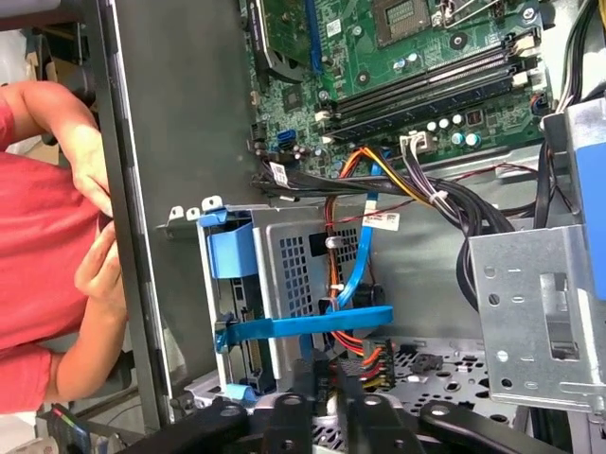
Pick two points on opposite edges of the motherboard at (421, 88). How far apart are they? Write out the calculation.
Actual size ≈ 25.5 cm
Endpoints: (252, 88), (549, 88)
Size in the image = 549 − 252 = 297 px
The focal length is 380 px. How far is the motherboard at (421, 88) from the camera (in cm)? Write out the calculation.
Distance = focal length × actual size ÷ size in the image = 380 × 25.5 ÷ 297 = 32.6 cm
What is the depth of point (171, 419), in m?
0.244
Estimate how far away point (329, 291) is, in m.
0.269
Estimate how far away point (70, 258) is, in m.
0.673
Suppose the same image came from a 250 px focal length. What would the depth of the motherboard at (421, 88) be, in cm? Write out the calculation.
Distance = focal length × actual size ÷ size in the image = 250 × 25.5 ÷ 297 = 21.5 cm
